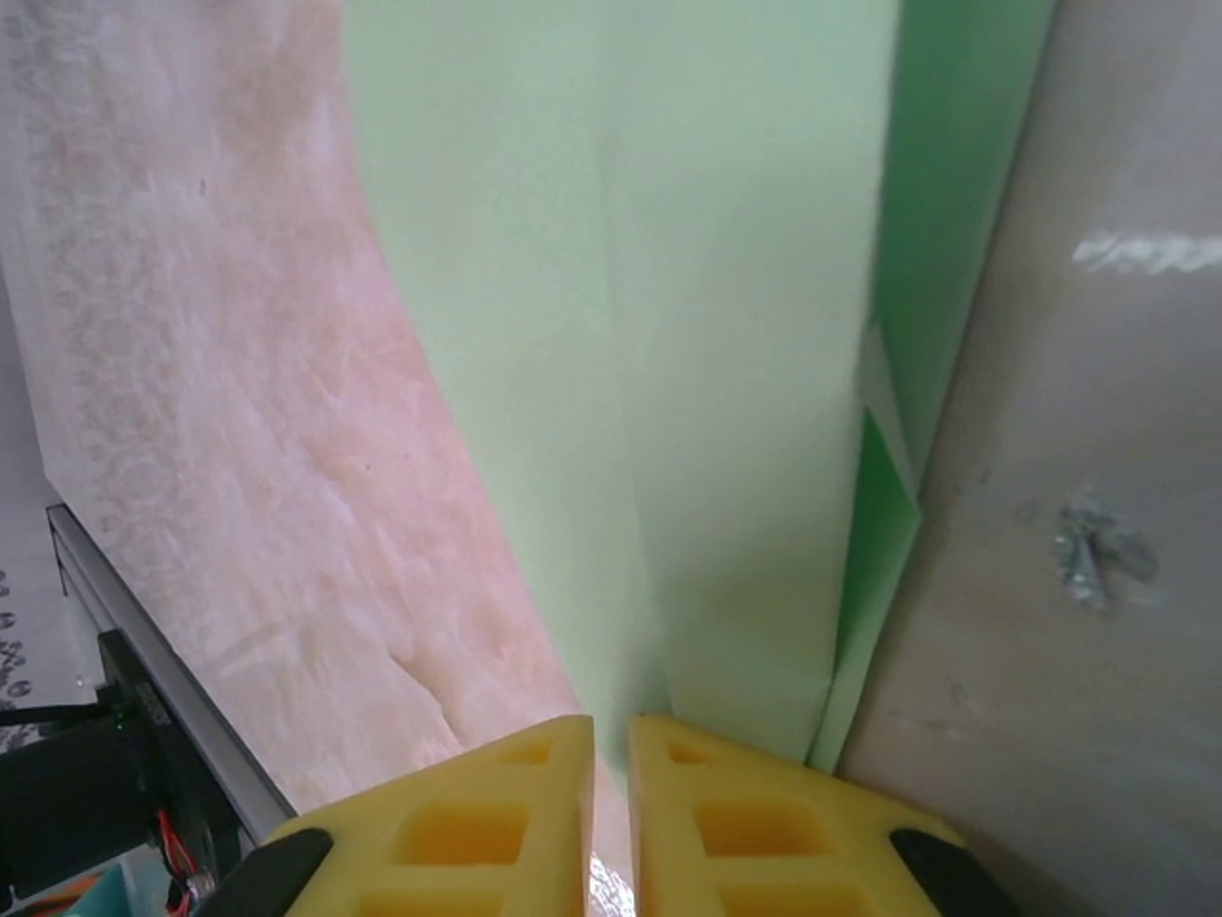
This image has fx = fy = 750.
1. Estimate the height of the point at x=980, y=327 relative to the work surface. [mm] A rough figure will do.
It's 0 millimeters up.
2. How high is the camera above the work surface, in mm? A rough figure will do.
The camera is at 61 millimeters.
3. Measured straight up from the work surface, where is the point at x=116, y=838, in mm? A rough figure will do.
It's 29 millimeters up.
